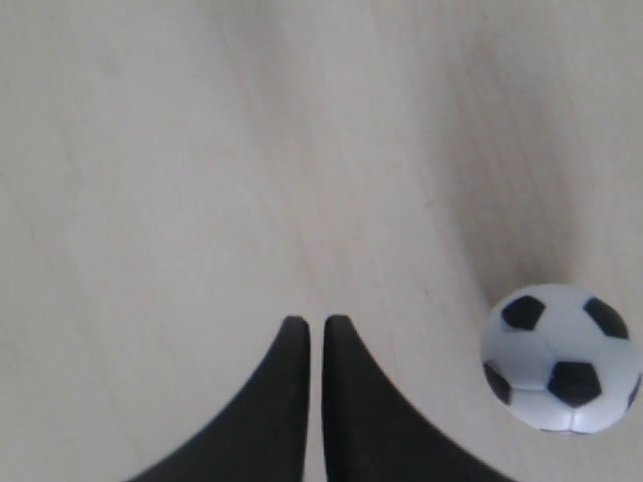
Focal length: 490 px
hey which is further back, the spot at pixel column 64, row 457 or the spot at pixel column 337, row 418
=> The spot at pixel column 64, row 457.
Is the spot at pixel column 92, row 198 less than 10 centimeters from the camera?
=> No.
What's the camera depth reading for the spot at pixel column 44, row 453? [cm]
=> 17.4 centimeters.
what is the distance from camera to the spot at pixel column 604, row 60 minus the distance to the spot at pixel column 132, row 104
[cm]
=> -2.3 centimeters.
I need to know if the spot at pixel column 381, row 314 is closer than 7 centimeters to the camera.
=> No.
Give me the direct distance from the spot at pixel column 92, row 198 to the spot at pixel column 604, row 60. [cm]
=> 14.7 centimeters.
